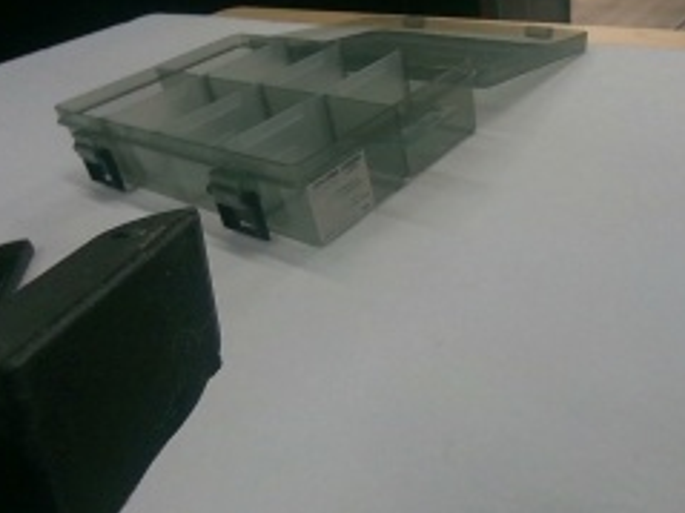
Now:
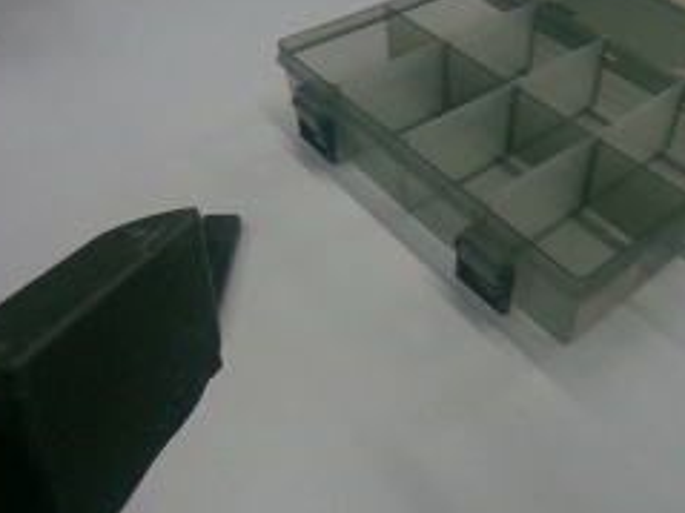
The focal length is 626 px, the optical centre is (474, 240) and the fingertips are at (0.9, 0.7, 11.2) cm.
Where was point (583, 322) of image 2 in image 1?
[326, 218]
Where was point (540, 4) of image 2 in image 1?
[288, 40]
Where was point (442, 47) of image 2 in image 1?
[202, 79]
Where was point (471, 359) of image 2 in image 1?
[238, 278]
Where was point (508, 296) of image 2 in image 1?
[265, 225]
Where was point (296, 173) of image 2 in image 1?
[89, 207]
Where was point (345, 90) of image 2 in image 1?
[111, 117]
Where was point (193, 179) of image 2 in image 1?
out of view
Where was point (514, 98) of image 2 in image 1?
[262, 93]
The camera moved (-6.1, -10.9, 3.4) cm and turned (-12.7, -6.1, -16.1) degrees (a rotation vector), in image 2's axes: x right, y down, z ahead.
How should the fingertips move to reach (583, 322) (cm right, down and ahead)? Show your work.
Match in image 1: (326, 218)
Lens distortion: small
With the camera's turn undone = (326, 218) rotated by (12.7, 6.1, 16.1) degrees = (422, 47)
Disparity in y = 47 - 322 = -275 px
Pixels from centre = 47 - 240 = -193 px
Depth = (focal length · move down - pixels from centre · move ahead) / disparity = (626 · (-10.9) - (-193) · 3.4) / (-275) = (-6823.4 - (-656.2)) / (-275) = -6167.2 / (-275) = 22.4 cm
Right of the camera = (x - centre x) · depth / focal length = (583 - 474) · 22.4 / 626 = 3.9 cm
Down from the camera = (y - centre y) · depth / focal length = (322 - 240) · 22.4 / 626 = 2.9 cm
From the fingertips = (right, down, depth) - fingertips = (3.9, 2.9, 22.4) - (0.9, 0.7, 11.2) = (3.0, 2.2, 11.2) cm
Between the fingers? no
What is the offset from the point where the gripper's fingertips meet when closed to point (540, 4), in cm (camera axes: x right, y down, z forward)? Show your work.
Match in image 1: (288, 40)
Lens distortion: small
With the camera's turn undone = (288, 40) rotated by (12.7, 6.1, 16.1) degrees = (430, -160)
Disparity in y = -160 - 4 = -164 px
Pixels from centre = -160 - 240 = -400 px
Depth = (focal length · move down - pixels from centre · move ahead) / disparity = (626 · (-10.9) - (-400) · 3.4) / (-164) = (-6823.4 - (-1360)) / (-164) = -5463.4 / (-164) = 33.3 cm
Right of the camera = (x - centre x) · depth / focal length = (540 - 474) · 33.3 / 626 = 3.5 cm
Down from the camera = (y - centre y) · depth / focal length = (4 - 240) · 33.3 / 626 = -12.6 cm
From the fingertips = (right, down, depth) - fingertips = (3.5, -12.6, 33.3) - (0.9, 0.7, 11.2) = (2.6, -13.3, 22.1) cm
Between the fingers? no
